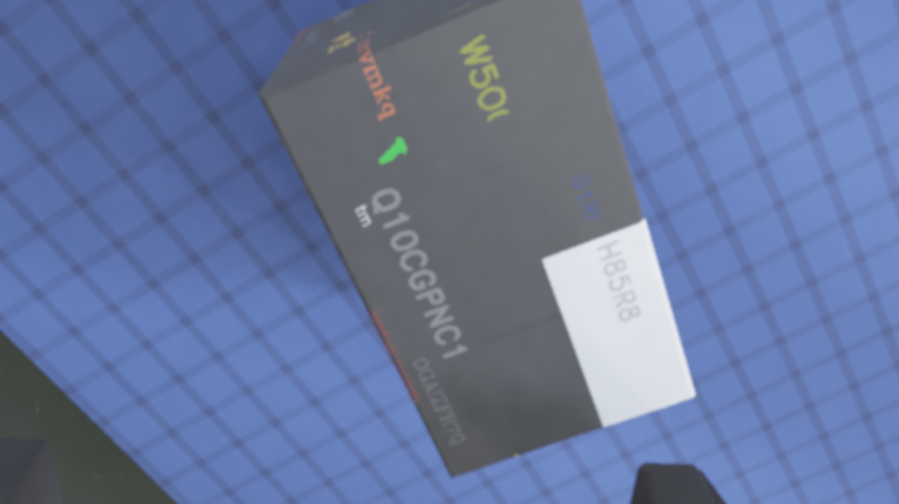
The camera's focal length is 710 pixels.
1. Do we move right or left to line up with the box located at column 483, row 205?
(A) left (B) right
(B) right
2. Under 20 centimetres from my fingertips to pixel column 267, row 463?
(A) Yes (B) No
(A) Yes
3. In the image from the wrist camera, what shift lines the gripper up on pixel column 323, row 306?
1.1 centimetres to the left / 0.2 centimetres up
4. Tell me the gap between the fingertips and pixel column 350, row 345.
(A) 16.5 centimetres (B) 3.6 centimetres (C) 10.0 centimetres (D) 6.0 centimetres
(D) 6.0 centimetres
5. quick one: wrist camera frame, up or down for the fingers to point at the box
(A) up (B) down
(A) up
6. What's the forward offset of pixel column 323, row 306 from the fingertips along the tool axis?
(A) 5.9 centimetres (B) 3.0 centimetres (C) 0.7 centimetres (D) 1.5 centimetres
(A) 5.9 centimetres
